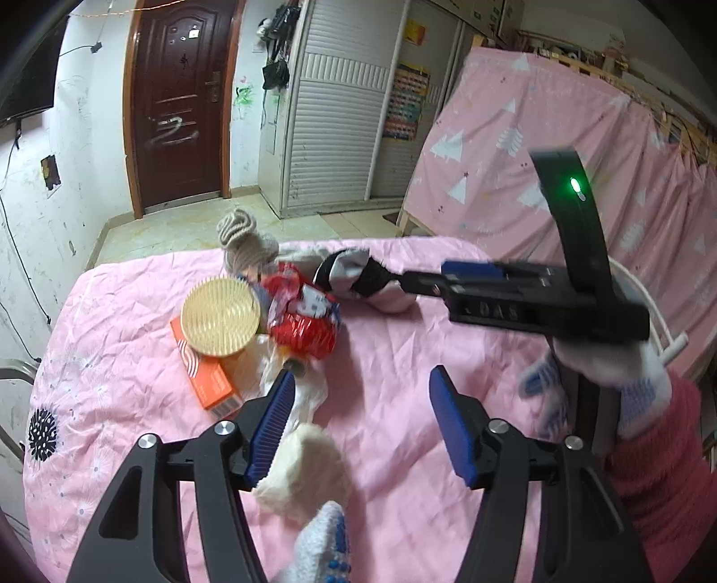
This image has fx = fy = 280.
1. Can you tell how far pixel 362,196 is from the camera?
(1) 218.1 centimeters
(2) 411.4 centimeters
1
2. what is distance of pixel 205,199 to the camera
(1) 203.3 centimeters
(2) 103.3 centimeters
1
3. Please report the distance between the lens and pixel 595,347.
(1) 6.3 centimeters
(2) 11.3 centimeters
2
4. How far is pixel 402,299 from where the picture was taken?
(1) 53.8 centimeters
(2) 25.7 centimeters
2
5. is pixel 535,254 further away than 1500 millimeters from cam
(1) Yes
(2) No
2
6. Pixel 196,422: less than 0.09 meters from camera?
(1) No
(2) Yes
1
